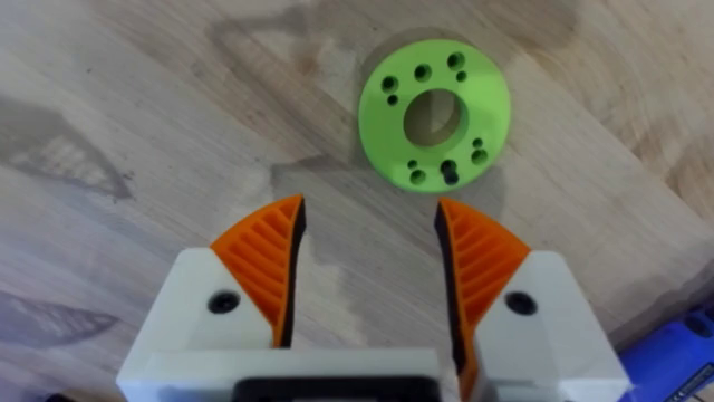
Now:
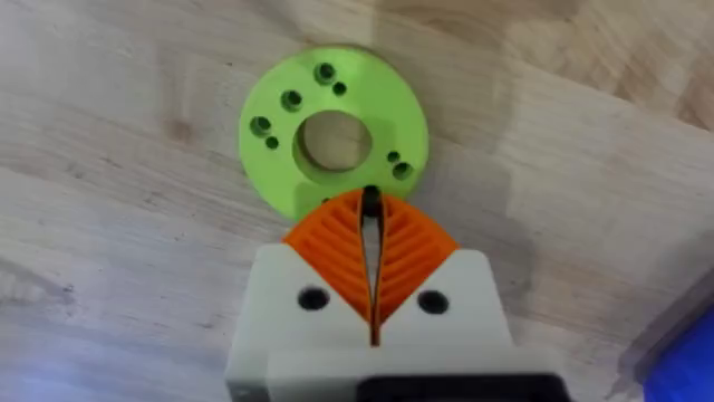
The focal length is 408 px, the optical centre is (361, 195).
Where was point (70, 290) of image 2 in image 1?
[129, 178]
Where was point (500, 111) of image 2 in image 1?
[554, 136]
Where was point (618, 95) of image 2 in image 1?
[634, 153]
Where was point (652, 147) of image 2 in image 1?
[642, 199]
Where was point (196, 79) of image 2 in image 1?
[342, 31]
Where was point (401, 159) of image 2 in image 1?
[482, 146]
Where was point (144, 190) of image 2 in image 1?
[250, 106]
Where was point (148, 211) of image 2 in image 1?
[245, 126]
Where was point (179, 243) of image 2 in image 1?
[257, 164]
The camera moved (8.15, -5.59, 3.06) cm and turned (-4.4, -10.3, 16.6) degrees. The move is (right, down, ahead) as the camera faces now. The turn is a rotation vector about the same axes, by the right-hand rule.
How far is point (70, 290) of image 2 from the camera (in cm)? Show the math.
Same point in image 1: (129, 178)
Lens distortion: small
Corrected for the turn = (129, 178) rotated by (4.4, 10.3, -16.6) degrees = (217, 201)
Disparity in x = 217 - 70 = 147 px
Pixels from centre = 217 - 361 = -144 px
Depth = (focal length · move right - pixels from centre · move ahead) / disparity = (408 · 8.15 - (-144) · 3.06) / 147 = (3325.2 - (-440.64)) / 147 = 3765.84 / 147 = 25.6 cm
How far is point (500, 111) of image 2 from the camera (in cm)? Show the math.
Same point in image 1: (554, 136)
Lens distortion: small
Corrected for the turn = (554, 136) rotated by (4.4, 10.3, -16.6) degrees = (623, 24)
Disparity in x = 623 - 500 = 123 px
Pixels from centre = 623 - 361 = 262 px
Depth = (focal length · move right - pixels from centre · move ahead) / disparity = (408 · 8.15 - 262 · 3.06) / 123 = (3325.2 - 801.72) / 123 = 2523.48 / 123 = 20.5 cm
